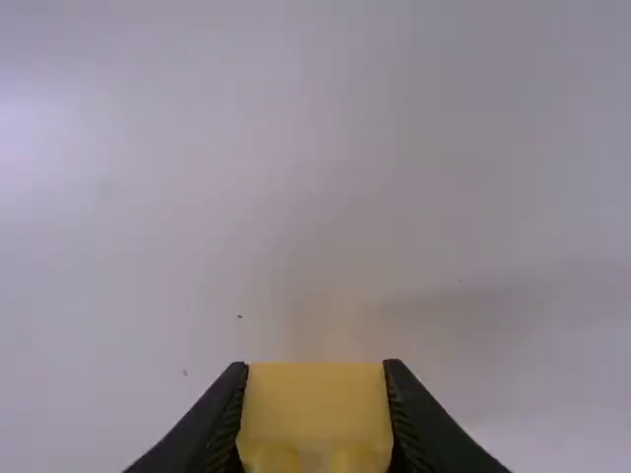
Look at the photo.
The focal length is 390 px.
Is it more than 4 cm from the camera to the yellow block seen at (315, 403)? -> Yes
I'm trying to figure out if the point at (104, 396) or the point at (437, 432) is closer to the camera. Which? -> point at (437, 432)
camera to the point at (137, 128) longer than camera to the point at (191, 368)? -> No
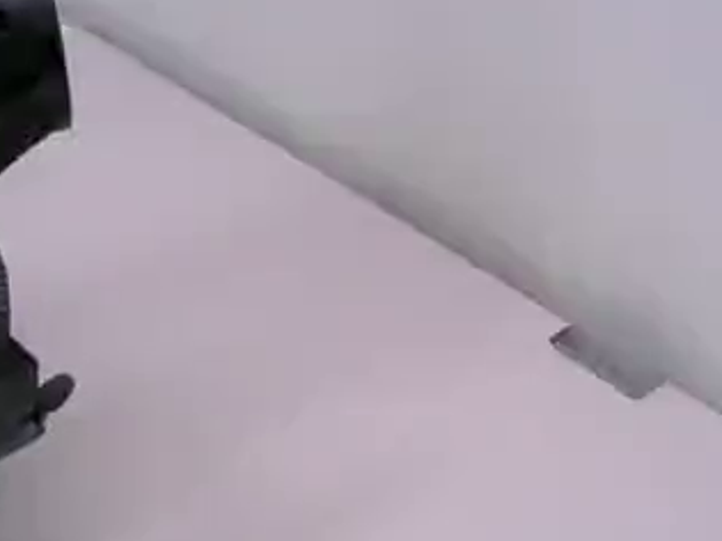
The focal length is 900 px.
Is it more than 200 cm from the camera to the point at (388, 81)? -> No
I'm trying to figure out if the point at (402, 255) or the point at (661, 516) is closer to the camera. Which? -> point at (661, 516)
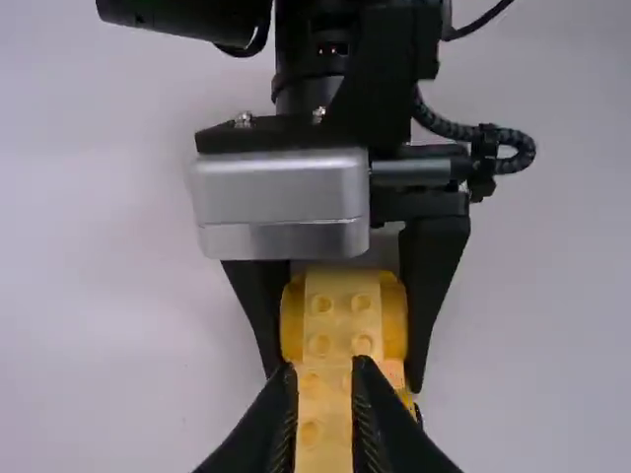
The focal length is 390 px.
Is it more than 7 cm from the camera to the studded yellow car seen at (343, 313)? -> Yes
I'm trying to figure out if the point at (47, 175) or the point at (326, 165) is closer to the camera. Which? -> point at (326, 165)
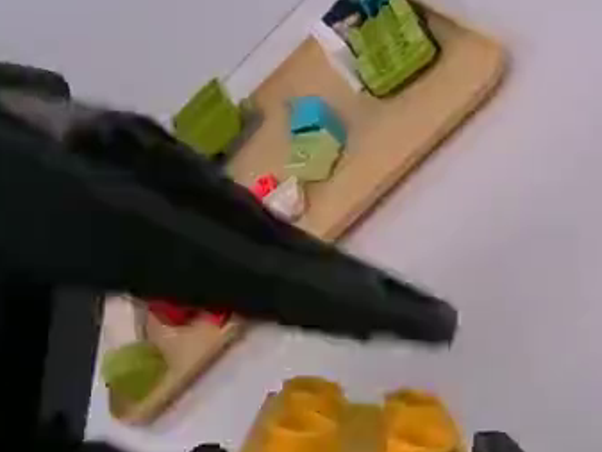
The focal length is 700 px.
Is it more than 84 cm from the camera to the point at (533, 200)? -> No
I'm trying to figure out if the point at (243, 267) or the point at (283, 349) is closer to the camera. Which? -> point at (243, 267)
